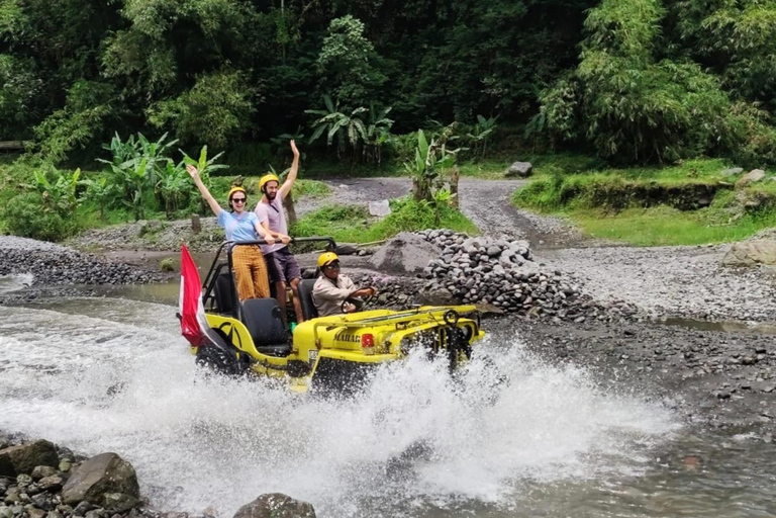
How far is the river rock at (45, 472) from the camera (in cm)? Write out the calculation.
Edge pixels: (31, 476), (55, 468)
Physical size ≈ 19.9 cm
Size in pixels = √((55 - 31)² + (476 - 468)²) = 25 px
Focal length ≈ 720 px
Depth = focal length × physical size / size in pixels = 720 × 19.9 / 25 = 573.1 cm
